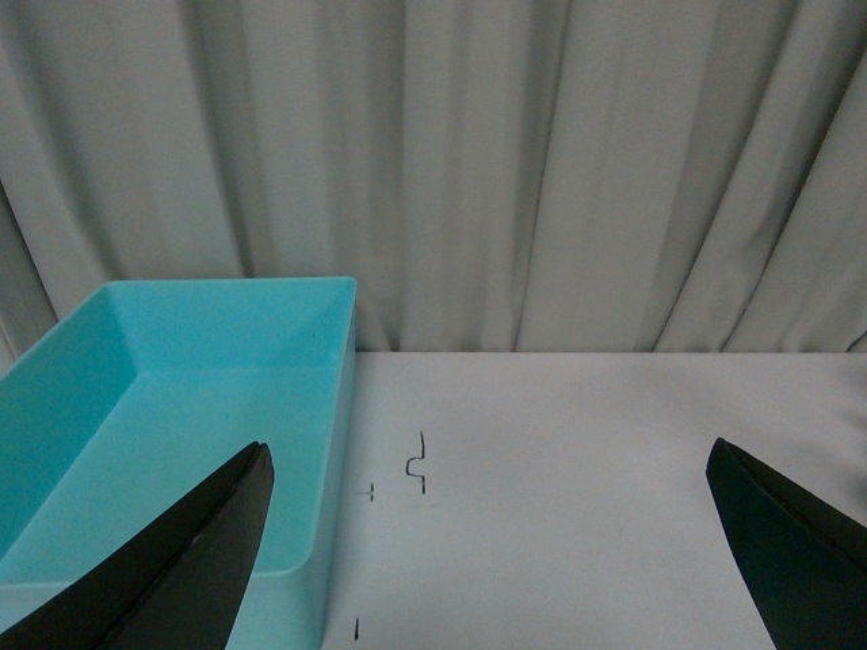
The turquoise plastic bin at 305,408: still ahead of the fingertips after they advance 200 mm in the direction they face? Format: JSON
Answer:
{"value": true}
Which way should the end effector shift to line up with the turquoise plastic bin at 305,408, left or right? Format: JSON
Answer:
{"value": "left"}
